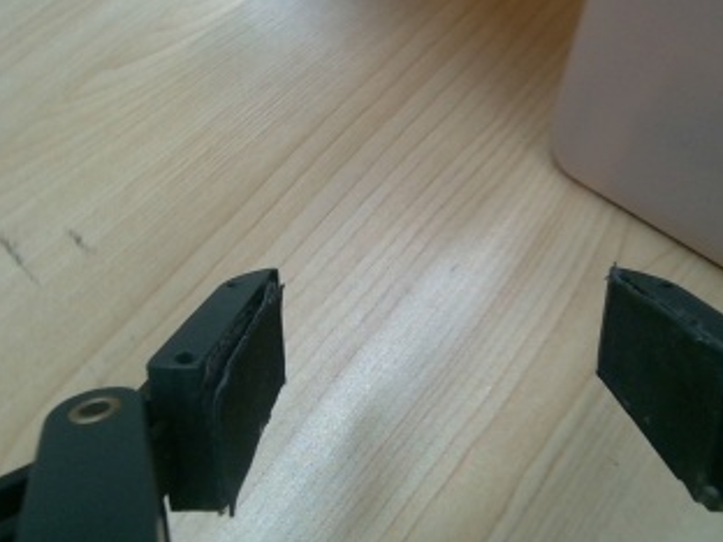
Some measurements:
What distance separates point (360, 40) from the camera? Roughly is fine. Approx. 23 cm.
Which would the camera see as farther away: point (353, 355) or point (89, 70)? Point (89, 70).
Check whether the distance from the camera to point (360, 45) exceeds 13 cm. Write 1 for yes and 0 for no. 1
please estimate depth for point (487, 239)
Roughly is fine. Approx. 19 cm.
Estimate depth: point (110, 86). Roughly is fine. Approx. 23 cm.
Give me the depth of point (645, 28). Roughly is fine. Approx. 13 cm.
